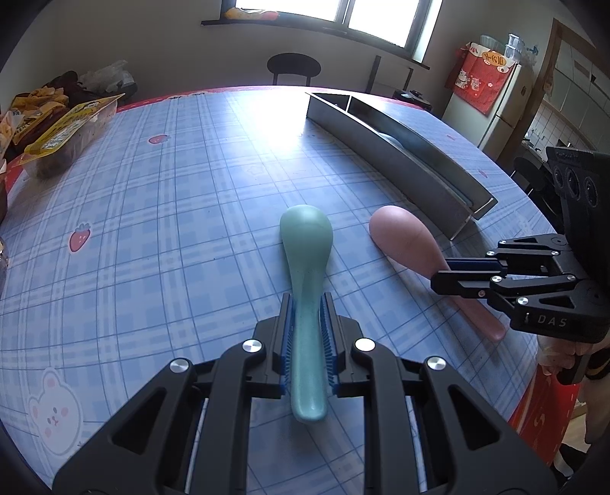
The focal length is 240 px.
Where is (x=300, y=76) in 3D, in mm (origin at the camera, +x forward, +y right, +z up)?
(1005, -23, 881)

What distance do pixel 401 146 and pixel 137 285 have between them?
30.8cm

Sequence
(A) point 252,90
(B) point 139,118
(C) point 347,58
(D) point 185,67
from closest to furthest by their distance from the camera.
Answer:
1. (B) point 139,118
2. (A) point 252,90
3. (D) point 185,67
4. (C) point 347,58

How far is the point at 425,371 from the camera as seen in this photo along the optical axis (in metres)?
0.063

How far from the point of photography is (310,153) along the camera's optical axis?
24.6 cm

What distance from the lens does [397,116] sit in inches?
17.66

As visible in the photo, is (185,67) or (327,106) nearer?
(327,106)

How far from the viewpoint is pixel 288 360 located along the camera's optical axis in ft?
0.267

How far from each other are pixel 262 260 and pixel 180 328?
6.7 centimetres

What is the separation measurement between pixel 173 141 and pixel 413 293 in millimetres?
289

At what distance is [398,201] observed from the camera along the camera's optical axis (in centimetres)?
22.1

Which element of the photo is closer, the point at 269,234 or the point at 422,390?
the point at 422,390

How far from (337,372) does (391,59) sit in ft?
5.728

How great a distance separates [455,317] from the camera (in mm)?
144

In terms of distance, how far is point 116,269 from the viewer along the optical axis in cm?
12.0

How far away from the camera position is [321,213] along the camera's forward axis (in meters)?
0.158

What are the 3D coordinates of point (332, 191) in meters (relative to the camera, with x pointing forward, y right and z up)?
(0.208, 0.025, 0.048)
